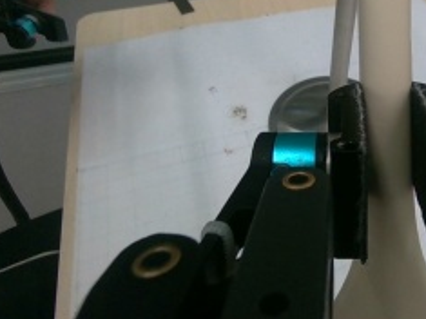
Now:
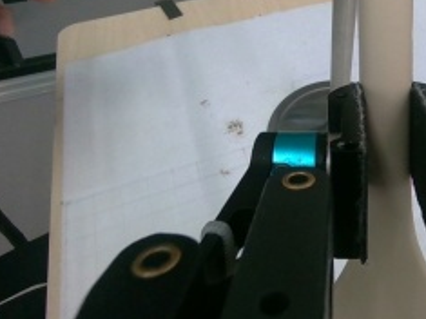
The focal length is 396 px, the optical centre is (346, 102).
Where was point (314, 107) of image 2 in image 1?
[314, 100]
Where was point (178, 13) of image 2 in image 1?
[190, 9]
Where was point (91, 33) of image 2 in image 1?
[108, 22]
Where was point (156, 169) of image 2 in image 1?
[166, 145]
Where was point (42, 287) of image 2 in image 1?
[47, 255]
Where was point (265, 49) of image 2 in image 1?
[270, 45]
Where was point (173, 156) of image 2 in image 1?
[181, 134]
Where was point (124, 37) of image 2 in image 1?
[139, 27]
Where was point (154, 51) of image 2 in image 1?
[168, 41]
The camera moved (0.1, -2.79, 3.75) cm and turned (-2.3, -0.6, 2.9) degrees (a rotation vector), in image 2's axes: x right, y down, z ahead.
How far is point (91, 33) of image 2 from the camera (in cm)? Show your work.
Match in image 1: (108, 22)
Lens distortion: small
Without the rotation = (108, 22) rotated by (2.3, 0.6, -2.9) degrees = (108, 18)
Disparity in x = 108 - 91 = 17 px
Pixels from centre = 108 - 346 = -238 px
Depth = (focal length * move right - pixels from centre * move ahead) / disparity = (396 * 0.1 - (-238) * 3.75) / 17 = (39.6 - (-892.5)) / 17 = 932.1 / 17 = 54.8 cm
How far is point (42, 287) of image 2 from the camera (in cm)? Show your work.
Match in image 1: (47, 255)
Lens distortion: small
Without the rotation = (47, 255) rotated by (2.3, 0.6, -2.9) degrees = (65, 250)
Disparity in y = 250 - 287 = -37 px
Pixels from centre = 250 - 102 = 148 px
Depth = (focal length * move down - pixels from centre * move ahead) / disparity = (396 * (-2.79) - 148 * 3.75) / (-37) = (-1104.84 - 555) / (-37) = -1659.84 / (-37) = 44.9 cm
